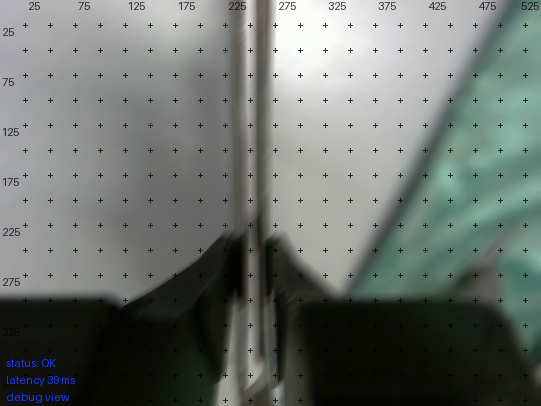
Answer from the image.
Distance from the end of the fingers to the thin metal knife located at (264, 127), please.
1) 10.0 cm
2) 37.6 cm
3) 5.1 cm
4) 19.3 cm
3
